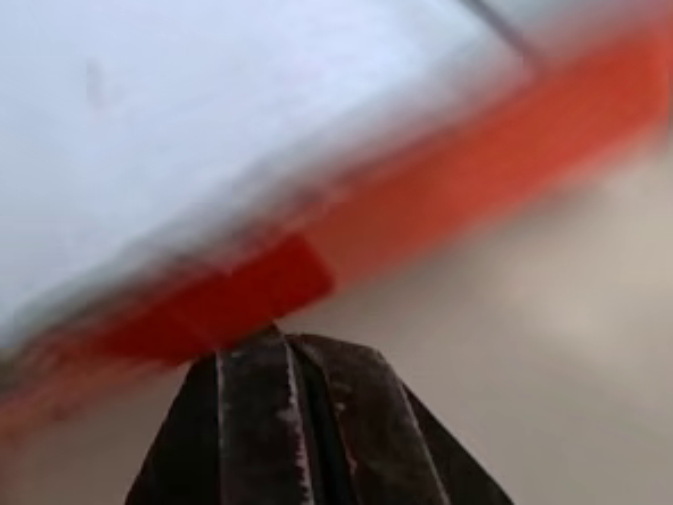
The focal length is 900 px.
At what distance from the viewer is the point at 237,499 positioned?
65mm

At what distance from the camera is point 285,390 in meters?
0.077

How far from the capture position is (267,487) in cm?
6.6

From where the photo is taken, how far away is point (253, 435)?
0.071 m

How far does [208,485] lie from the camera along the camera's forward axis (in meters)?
0.066

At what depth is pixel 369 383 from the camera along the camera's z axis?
80 mm
